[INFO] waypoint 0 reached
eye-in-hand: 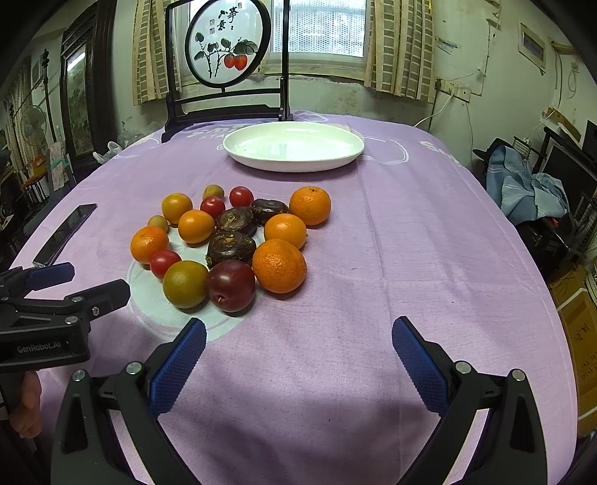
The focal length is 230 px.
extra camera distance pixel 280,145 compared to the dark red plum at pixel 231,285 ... 10.5 inches
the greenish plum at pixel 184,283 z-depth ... 6.2 inches
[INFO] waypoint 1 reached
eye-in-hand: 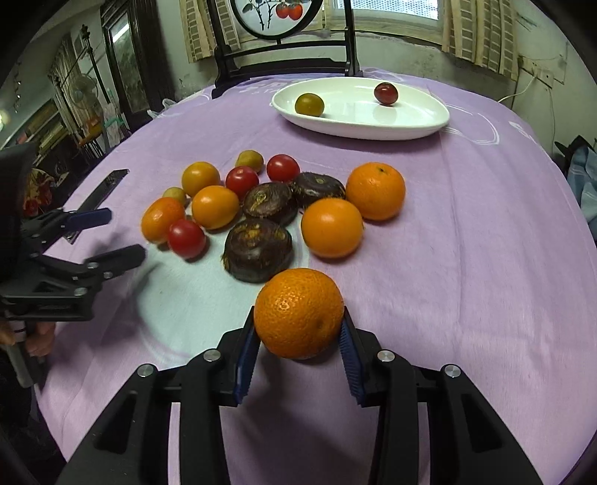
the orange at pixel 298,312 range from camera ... 3.6 inches
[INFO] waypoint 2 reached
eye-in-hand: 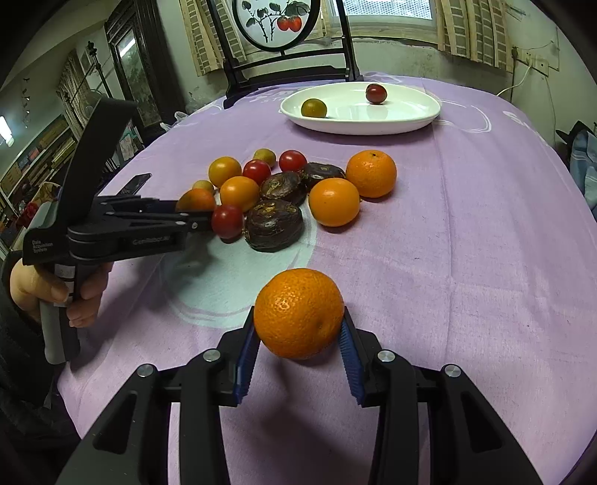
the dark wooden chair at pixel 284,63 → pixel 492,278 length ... 52.6 inches
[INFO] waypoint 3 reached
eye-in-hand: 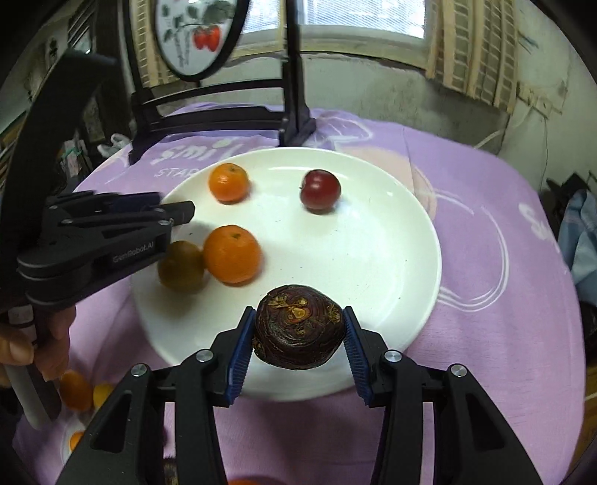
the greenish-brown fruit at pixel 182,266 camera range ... 5.8 inches
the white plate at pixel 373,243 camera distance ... 7.6 inches
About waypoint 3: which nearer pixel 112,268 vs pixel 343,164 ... pixel 112,268
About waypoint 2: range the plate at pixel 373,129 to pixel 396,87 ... 8.8 inches
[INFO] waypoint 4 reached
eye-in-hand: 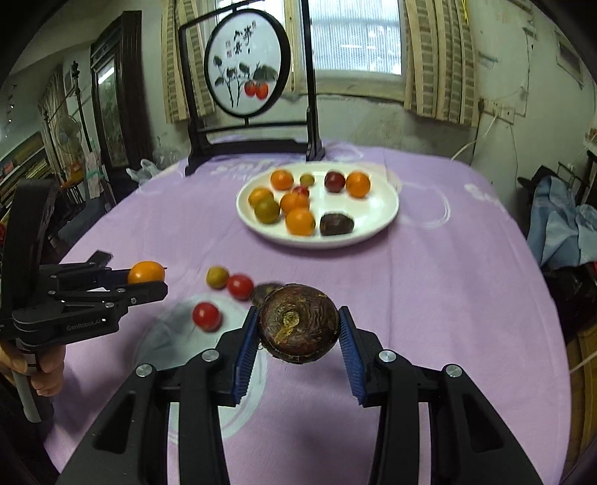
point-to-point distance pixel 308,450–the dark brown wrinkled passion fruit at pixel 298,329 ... 4.8 inches
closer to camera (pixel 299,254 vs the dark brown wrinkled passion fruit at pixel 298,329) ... the dark brown wrinkled passion fruit at pixel 298,329
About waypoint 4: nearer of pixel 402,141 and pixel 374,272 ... pixel 374,272
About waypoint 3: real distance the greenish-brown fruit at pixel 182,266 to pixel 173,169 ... 8.9 inches
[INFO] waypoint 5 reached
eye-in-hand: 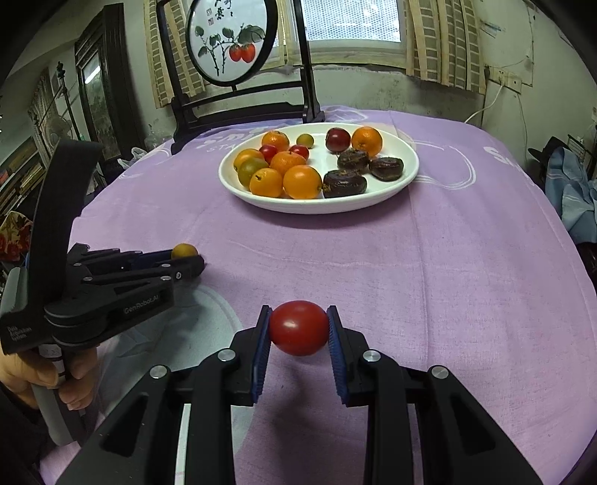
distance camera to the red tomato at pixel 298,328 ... 3.9 inches
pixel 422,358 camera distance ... 4.8 inches
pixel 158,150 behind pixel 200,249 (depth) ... 10.8 inches
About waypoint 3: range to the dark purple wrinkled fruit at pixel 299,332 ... 3.9 inches
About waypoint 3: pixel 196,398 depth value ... 2.1 inches
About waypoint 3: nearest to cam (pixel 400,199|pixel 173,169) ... pixel 400,199
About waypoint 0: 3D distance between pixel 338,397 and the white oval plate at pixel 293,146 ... 16.7 inches
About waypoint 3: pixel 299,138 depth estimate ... 12.1 inches
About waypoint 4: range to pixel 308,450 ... 5.1 inches
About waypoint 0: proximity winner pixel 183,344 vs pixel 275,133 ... pixel 183,344
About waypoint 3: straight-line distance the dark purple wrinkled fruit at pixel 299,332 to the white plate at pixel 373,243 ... 4.9 inches
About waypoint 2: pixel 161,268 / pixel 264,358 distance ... 5.4 inches
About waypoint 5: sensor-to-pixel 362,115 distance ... 17.0 inches
